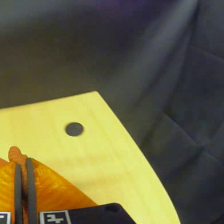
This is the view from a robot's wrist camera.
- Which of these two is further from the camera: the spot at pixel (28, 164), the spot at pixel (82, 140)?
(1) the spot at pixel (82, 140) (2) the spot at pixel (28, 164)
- 1
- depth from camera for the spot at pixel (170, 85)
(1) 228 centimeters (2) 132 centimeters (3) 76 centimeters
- 3
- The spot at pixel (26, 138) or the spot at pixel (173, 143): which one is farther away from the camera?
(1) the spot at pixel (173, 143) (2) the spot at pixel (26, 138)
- 1
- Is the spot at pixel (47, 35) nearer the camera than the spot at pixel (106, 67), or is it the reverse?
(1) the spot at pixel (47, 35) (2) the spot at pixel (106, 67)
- 1
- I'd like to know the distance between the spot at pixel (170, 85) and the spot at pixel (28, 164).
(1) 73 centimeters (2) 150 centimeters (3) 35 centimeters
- 1
